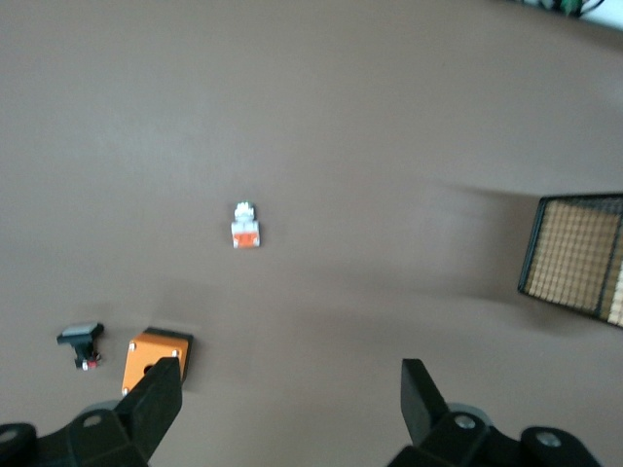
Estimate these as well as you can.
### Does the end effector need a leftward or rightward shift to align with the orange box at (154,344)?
Left, as far as I can tell.

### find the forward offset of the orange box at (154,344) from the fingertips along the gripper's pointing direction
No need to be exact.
34 cm from the fingertips.

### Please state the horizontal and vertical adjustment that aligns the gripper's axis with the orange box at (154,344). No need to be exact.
It's 21 cm to the left and 11 cm down.

